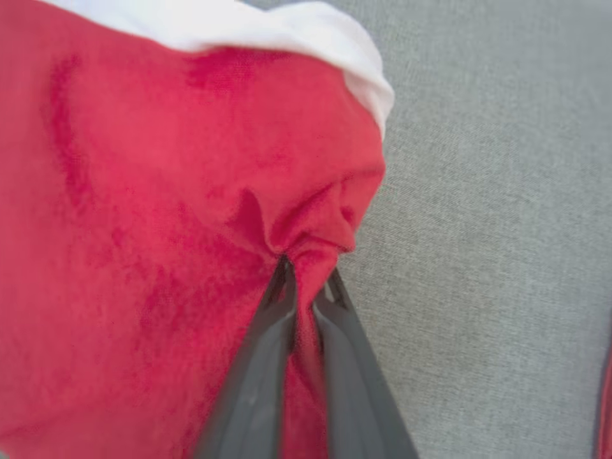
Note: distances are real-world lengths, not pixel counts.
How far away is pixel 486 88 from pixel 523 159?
4.4cm

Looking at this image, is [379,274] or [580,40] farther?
[580,40]

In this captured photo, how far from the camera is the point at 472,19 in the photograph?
7.29 inches

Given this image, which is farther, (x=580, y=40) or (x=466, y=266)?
(x=580, y=40)

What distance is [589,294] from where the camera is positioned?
0.499ft

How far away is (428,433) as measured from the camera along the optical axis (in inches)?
5.35

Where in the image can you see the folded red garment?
(99, 223)

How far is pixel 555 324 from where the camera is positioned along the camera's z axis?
148mm

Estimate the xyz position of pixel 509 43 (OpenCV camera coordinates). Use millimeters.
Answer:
(120, -110, 184)

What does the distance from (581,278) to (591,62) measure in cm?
14.0

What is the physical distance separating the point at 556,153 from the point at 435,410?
151 millimetres

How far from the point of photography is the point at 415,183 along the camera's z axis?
15.5 centimetres

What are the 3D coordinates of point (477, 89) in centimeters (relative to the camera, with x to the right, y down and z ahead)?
(9.4, -7.7, 17.2)

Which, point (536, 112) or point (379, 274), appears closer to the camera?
point (379, 274)

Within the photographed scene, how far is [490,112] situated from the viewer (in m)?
0.168

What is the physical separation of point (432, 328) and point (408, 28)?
0.531 feet

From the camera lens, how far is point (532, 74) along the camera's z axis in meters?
0.179

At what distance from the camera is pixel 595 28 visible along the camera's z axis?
0.201 m
